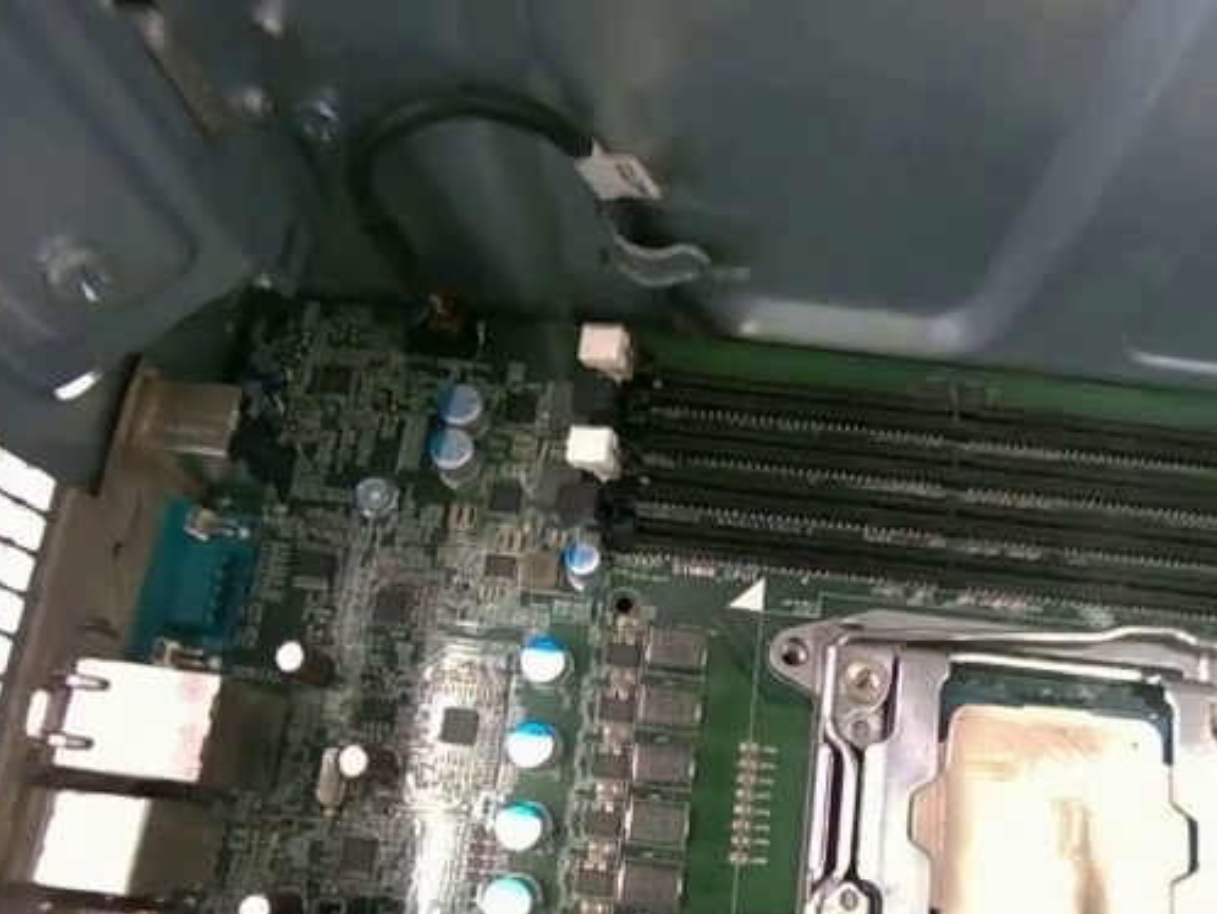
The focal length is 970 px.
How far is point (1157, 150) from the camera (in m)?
0.137
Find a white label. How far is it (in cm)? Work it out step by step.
Location: (617, 177)
Edges: (577, 164), (660, 192)
Apparent size = sqrt((660 - 577)**2 + (192 - 164)**2) = 88 px
Actual size ~ 1.5 cm
Distance = focal length * actual size / apparent size = 970 * 1.5 / 88 = 16.5 cm
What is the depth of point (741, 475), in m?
0.186
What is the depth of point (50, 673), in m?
0.145
